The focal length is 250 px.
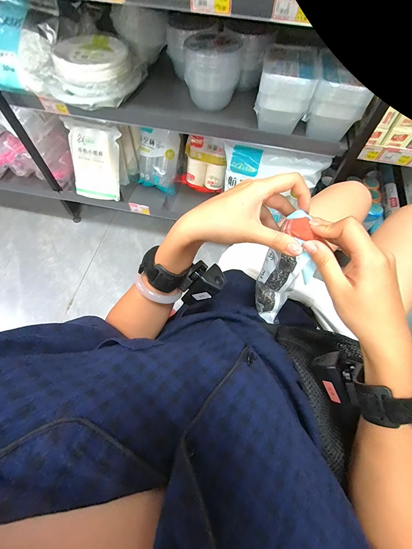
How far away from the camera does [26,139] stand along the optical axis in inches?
28.64

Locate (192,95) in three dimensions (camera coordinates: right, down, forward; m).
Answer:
(-0.034, -0.459, 0.629)

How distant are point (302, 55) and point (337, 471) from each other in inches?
30.01

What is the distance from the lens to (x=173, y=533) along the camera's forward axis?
0.389 feet

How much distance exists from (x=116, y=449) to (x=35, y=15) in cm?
92.3

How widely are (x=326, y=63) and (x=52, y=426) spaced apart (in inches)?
29.84

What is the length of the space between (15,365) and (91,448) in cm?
7.4

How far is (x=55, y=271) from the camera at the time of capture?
90.0 cm

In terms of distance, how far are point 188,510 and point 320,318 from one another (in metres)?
0.309

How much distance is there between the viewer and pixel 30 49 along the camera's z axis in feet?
1.943

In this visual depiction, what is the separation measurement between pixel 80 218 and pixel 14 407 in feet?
3.298

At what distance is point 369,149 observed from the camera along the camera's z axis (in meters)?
0.571

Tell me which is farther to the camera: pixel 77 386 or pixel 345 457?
pixel 345 457

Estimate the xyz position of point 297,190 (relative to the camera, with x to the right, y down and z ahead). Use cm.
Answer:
(9.4, -8.6, 25.0)

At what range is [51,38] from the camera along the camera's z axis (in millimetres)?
604

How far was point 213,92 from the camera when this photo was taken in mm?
605

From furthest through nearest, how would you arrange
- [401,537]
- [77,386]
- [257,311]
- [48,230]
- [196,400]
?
[48,230] → [257,311] → [401,537] → [196,400] → [77,386]

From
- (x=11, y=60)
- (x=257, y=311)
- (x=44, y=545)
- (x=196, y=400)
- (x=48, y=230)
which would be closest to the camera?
(x=44, y=545)

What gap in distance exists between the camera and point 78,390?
5.92 inches

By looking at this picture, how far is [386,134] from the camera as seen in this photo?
0.539 meters

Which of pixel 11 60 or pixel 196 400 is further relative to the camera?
pixel 11 60

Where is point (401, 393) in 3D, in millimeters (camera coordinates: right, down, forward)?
(165, 100, 207)

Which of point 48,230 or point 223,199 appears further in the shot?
point 48,230
